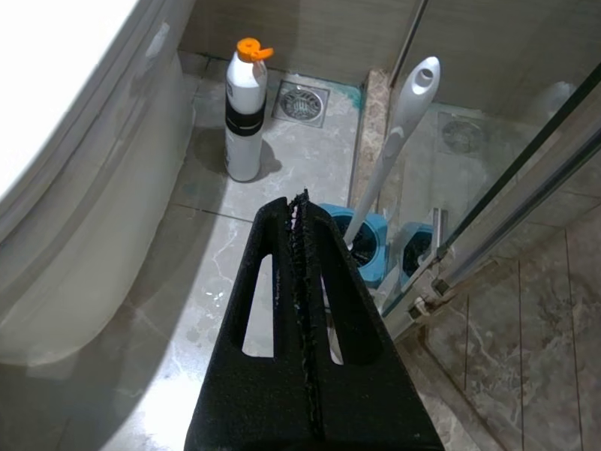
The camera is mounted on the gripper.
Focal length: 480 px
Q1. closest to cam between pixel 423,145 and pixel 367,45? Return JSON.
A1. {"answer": "pixel 423,145"}

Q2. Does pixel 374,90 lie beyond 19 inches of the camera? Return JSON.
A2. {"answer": true}

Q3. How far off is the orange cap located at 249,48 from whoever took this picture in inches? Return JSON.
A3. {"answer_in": 23.7}

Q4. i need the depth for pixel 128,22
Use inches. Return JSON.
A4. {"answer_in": 14.9}

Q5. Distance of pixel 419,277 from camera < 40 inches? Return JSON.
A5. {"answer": true}

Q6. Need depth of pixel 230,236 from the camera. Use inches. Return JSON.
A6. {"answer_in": 30.4}

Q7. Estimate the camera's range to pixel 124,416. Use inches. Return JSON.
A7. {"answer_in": 24.7}

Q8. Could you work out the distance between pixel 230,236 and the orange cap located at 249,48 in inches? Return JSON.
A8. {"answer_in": 11.7}

